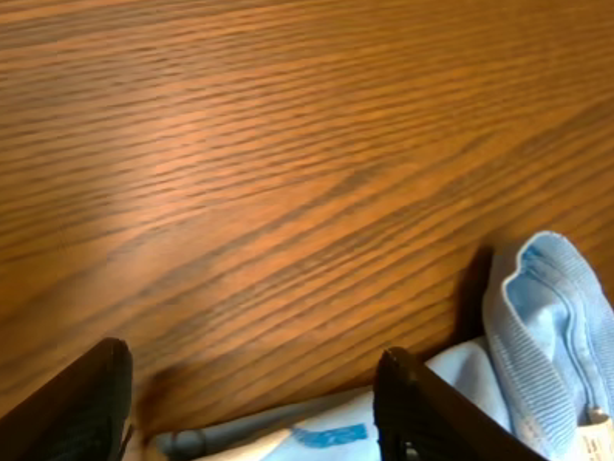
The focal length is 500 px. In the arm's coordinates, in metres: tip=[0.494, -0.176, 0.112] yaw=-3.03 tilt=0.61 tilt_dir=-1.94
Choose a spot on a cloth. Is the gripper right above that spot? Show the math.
Cloth: pixel (545, 375)
Spot straight below the gripper: (164, 290)
Gap right in the picture ≈ 0.154 m
Gap up in the picture ≈ -0.035 m
Picture right, in the arm's axes = (cos(yaw), sin(yaw)) = (cos(-3.03), sin(-3.03)) = (-0.994, -0.111)
Picture up, in the arm's axes = (-sin(yaw), cos(yaw)) = (0.111, -0.994)
Move = gap right × picture right + gap up × picture up = 0.154 × (-0.994, -0.111) + (-0.035) × (0.111, -0.994) = (-0.157, 0.018) m
Goal = tip + move = (0.494, -0.176) + (-0.157, 0.018) = (0.337, -0.158) m
Distance to move = √((-0.157)² + 0.018²) = 0.158 m
Lined up (within 0.02 m)? 0.158 ≥ 0.02, so no
